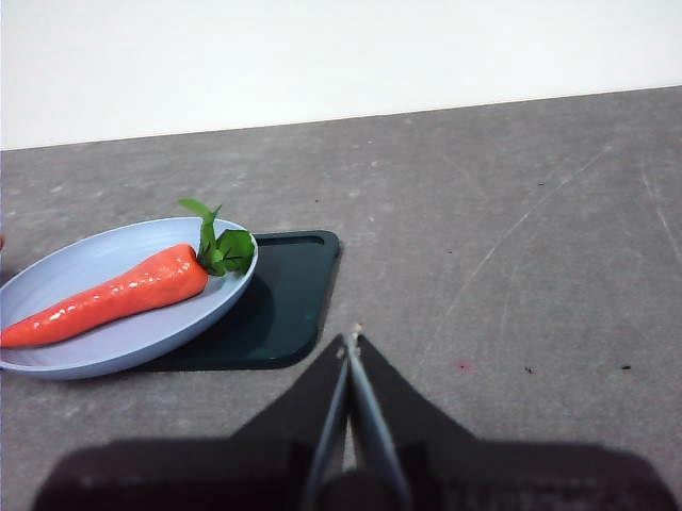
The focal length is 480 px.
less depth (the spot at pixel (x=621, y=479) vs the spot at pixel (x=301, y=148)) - The spot at pixel (x=621, y=479).
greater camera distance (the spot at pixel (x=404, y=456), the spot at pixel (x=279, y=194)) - The spot at pixel (x=279, y=194).
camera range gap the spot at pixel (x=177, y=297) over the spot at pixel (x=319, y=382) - 25.6 centimeters.
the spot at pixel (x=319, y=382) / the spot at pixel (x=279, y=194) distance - 45.6 centimeters.
